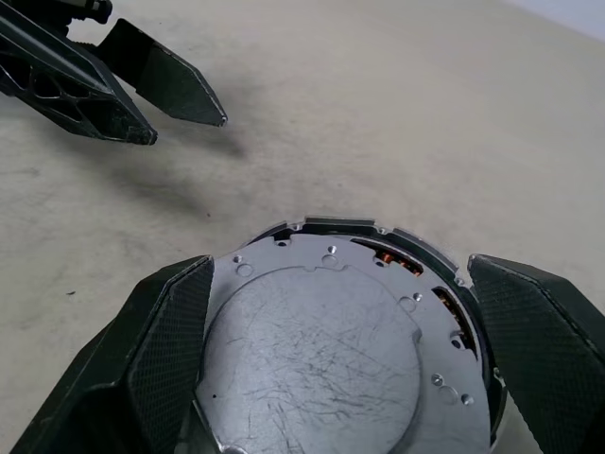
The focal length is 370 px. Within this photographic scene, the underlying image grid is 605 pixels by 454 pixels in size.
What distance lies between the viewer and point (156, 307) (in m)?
0.069

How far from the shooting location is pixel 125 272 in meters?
0.144

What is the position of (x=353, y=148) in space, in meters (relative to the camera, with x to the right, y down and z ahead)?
(0.035, -0.050, 0.236)

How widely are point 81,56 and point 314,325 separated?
11.4cm

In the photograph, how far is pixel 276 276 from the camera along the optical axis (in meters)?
0.104

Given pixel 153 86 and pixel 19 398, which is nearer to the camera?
pixel 19 398

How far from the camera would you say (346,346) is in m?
0.090

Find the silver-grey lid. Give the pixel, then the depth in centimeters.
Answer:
(325, 350), 8.9 centimeters

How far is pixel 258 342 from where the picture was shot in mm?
91

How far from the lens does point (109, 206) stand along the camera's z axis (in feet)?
0.545

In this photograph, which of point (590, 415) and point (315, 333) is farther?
point (315, 333)

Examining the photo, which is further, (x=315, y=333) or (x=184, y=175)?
(x=184, y=175)

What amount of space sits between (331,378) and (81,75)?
0.124m

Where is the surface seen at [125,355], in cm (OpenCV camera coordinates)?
(-2.8, 2.0, 5.9)

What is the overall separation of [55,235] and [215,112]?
3.63 inches

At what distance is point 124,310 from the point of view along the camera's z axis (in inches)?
2.67

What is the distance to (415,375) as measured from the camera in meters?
0.086
